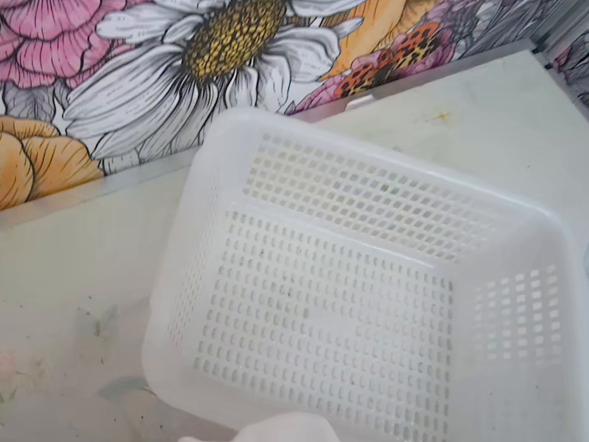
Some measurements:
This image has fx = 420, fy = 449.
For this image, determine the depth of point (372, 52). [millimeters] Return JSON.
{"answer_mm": 583}
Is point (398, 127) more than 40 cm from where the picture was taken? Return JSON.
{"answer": true}
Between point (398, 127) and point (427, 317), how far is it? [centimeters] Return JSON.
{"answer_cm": 23.8}
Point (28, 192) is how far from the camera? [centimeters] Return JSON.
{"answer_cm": 41.5}
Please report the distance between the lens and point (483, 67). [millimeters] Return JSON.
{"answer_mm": 715}
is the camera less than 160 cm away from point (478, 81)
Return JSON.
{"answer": true}
